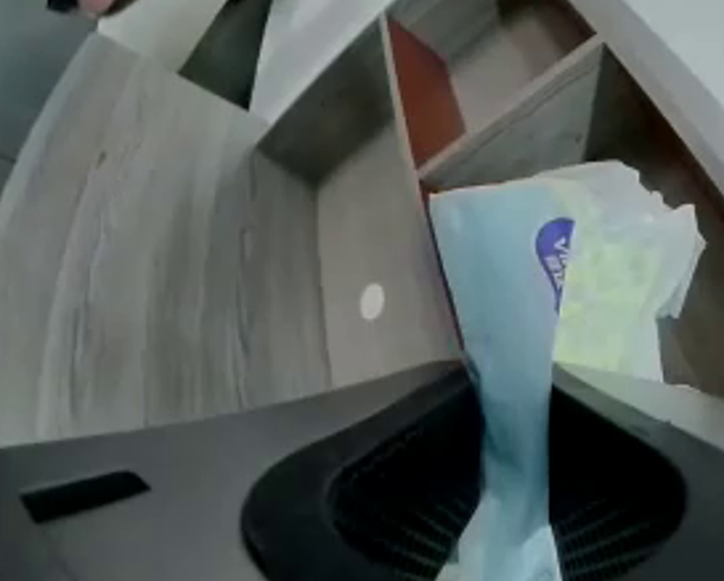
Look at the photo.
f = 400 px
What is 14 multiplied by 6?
14 multiplied by 6 is 84.
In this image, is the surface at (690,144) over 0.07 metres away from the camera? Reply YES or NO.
YES
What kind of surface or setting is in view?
A grey wood-grain surface with divided compartments
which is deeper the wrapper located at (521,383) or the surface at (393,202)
the surface at (393,202)
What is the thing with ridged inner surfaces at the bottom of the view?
It is a black gripper.
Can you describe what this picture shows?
A black gripper holds a pale blue and white plastic package with a purple logo above a wood-grain box or drawer divided into compartments.
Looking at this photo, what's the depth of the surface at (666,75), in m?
0.279 metres
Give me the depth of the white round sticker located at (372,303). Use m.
0.585 metres
